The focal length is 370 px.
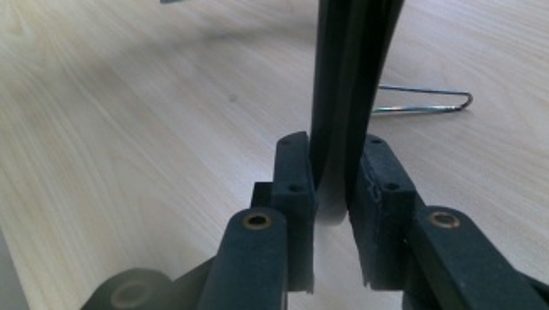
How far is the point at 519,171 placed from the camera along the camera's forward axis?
168 mm

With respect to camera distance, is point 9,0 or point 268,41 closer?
point 268,41

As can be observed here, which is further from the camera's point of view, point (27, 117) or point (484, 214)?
point (27, 117)

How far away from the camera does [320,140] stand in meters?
0.080

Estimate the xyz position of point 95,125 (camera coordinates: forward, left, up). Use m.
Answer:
(0.252, 0.120, 0.020)

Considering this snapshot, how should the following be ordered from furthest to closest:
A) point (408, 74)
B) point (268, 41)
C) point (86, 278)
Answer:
point (268, 41) → point (408, 74) → point (86, 278)

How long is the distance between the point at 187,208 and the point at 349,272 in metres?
0.090

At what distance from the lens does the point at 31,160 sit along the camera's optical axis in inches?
9.66

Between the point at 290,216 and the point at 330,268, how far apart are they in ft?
0.316

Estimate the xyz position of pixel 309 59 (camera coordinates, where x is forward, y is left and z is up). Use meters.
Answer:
(0.243, -0.024, 0.064)

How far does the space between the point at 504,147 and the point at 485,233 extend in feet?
0.160

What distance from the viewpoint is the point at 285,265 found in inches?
2.40

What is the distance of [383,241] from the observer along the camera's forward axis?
0.077 metres

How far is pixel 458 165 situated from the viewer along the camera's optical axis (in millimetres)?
177

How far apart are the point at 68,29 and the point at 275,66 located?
0.693 feet

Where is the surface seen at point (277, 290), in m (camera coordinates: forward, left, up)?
(0.055, 0.000, -0.020)

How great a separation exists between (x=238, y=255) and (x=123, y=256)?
14.9 cm

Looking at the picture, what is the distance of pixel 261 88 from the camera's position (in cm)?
23.7

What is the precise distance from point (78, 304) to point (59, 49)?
0.748 feet

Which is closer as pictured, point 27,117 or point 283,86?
point 283,86

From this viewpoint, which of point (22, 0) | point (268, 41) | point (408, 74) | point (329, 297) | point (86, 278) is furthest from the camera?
point (22, 0)

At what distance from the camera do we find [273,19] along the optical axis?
276 millimetres

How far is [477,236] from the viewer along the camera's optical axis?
0.064 meters
